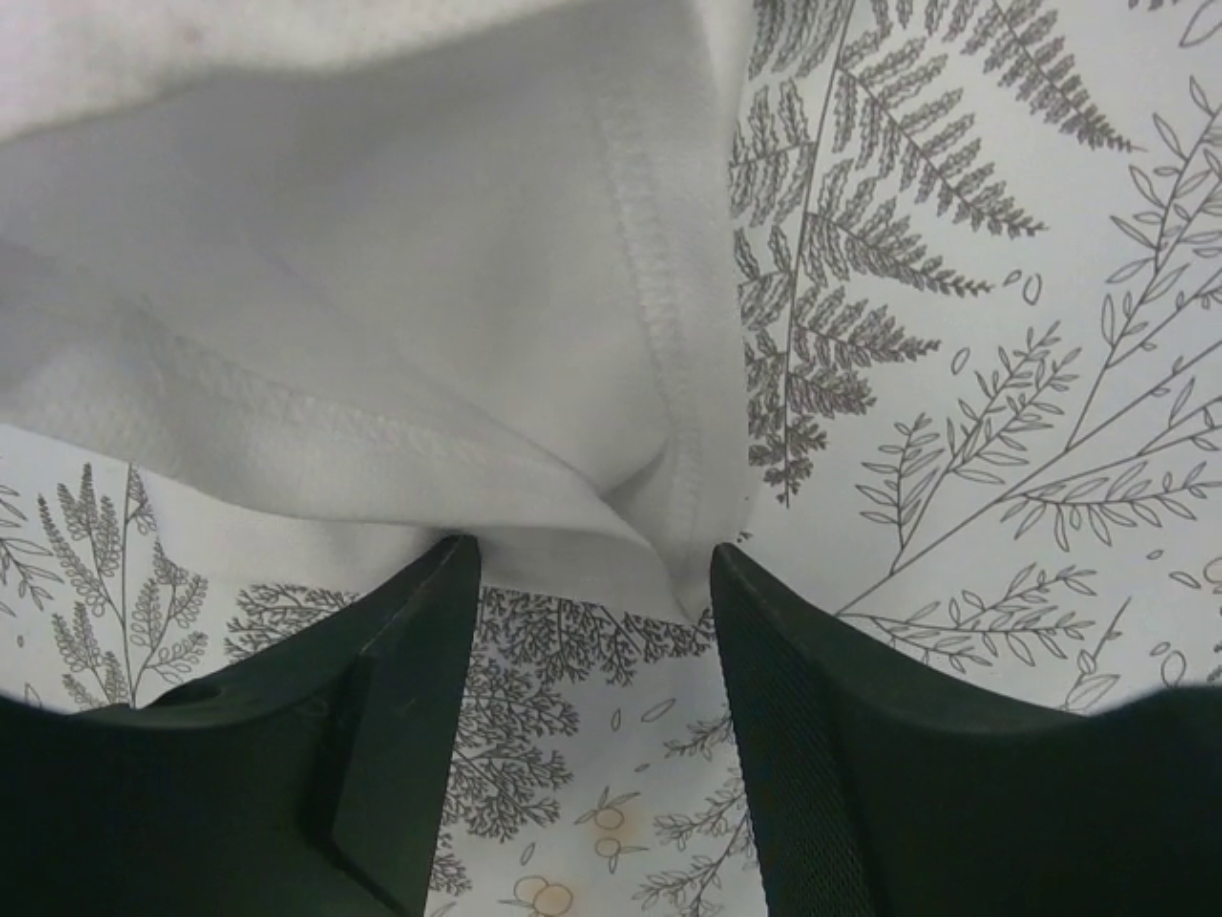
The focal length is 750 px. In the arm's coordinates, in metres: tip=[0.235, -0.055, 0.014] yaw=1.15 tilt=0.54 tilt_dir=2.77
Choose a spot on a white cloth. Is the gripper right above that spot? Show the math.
White cloth: at (371, 272)
Going straight down, the gripper lands at: (589, 555)
Gap right in the image ≈ -0.039 m
Gap up in the image ≈ 0.055 m
Image right, in the arm's axes = (cos(yaw), sin(yaw)) = (cos(1.15), sin(1.15)) = (0.408, 0.913)
Image up, in the arm's axes = (-sin(yaw), cos(yaw)) = (-0.913, 0.408)
Move = gap right × image right + gap up × image up = -0.039 × (0.408, 0.913) + 0.055 × (-0.913, 0.408) = (-0.066, -0.013) m
Goal = tip + move = (0.235, -0.055) + (-0.066, -0.013) = (0.169, -0.068) m
Length of the move = √((-0.066)² + (-0.013)²) = 0.067 m
Lined up (within 0.02 m)? 0.067 ≥ 0.02, so no
